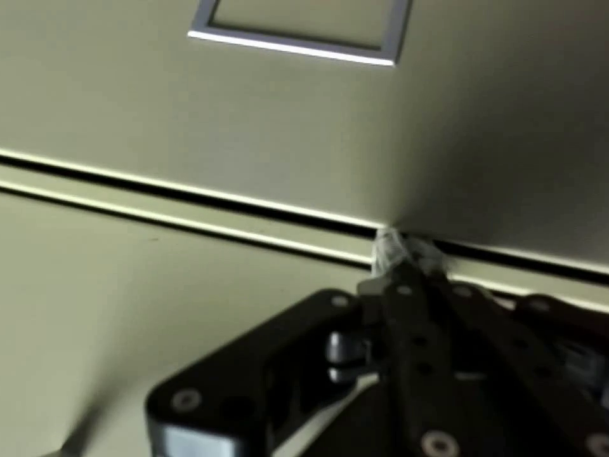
> Where in the image can you see the bottom drawer?
x=158, y=304
> What's the depth of the spot at x=243, y=322 in this frame?
It's 17.9 cm away.
